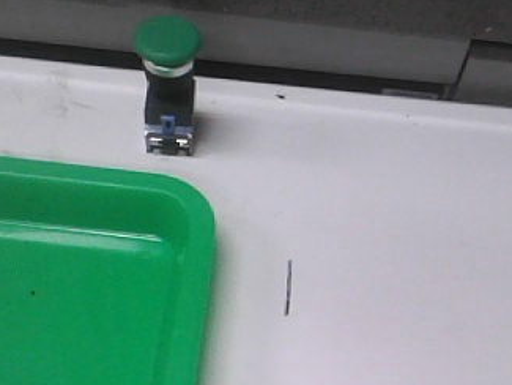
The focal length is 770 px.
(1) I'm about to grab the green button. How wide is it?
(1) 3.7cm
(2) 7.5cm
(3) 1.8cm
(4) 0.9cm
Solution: 1
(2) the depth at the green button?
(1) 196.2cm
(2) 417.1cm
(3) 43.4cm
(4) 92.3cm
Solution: 3
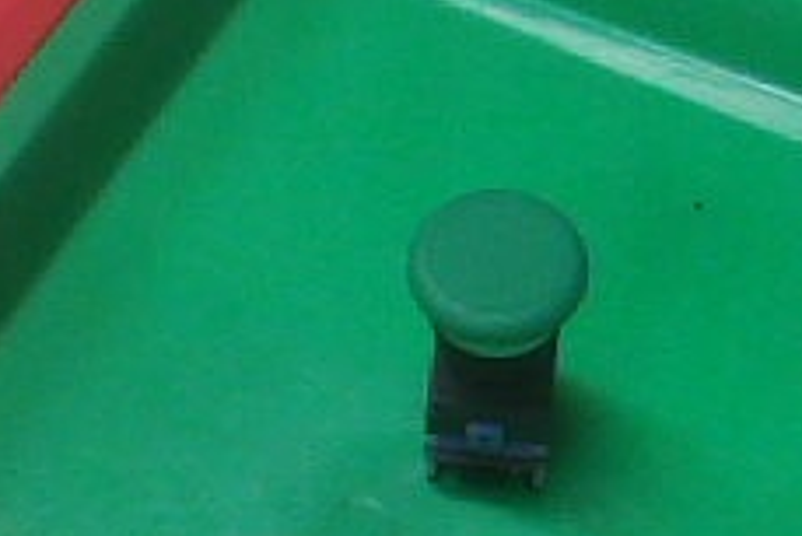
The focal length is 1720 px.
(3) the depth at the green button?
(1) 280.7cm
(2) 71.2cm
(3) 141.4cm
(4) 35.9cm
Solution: 4
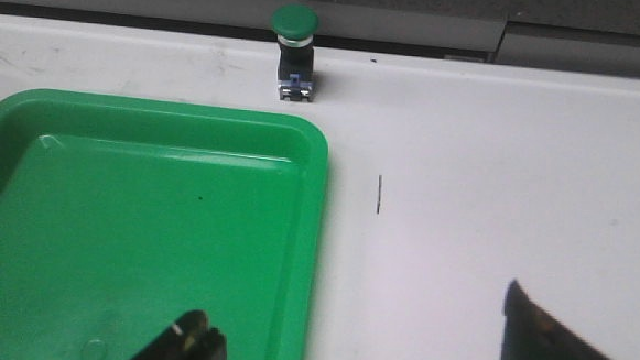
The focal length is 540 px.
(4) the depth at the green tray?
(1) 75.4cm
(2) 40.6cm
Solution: 2
